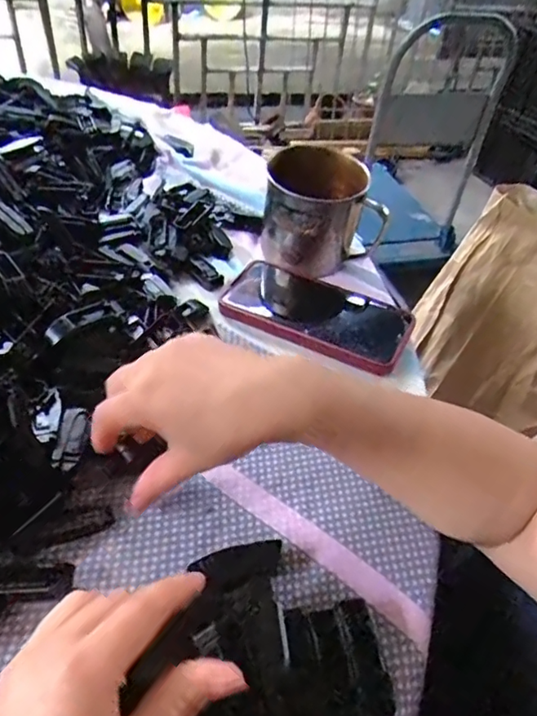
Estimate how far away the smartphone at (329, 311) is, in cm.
46.7
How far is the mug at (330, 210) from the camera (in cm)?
51.6
